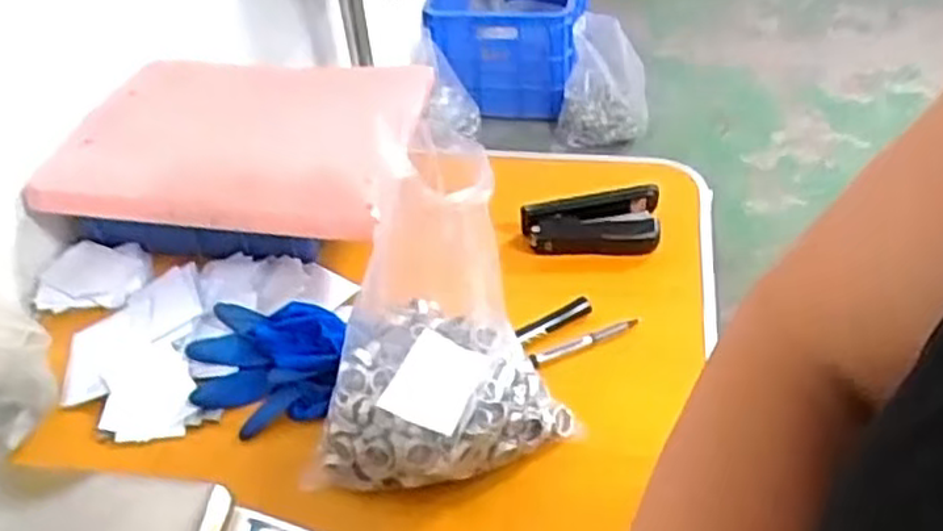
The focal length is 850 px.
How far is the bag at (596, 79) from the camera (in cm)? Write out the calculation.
Opposite edges: (613, 16), (591, 147)
Physical size ≈ 29.5 cm
Size in pixels = √((613 - 591)² + (147 - 16)²) = 133 px
Distance = focal length · physical size / size in pixels = 850 · 29.5 / 133 = 188.5 cm
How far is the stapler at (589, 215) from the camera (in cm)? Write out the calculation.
Opposite edges: (520, 226), (659, 221)
Physical size ≈ 12.6 cm
Size in pixels = √((659 - 520)² + (226 - 221)²) = 139 px
Distance = focal length · physical size / size in pixels = 850 · 12.6 / 139 = 77.1 cm
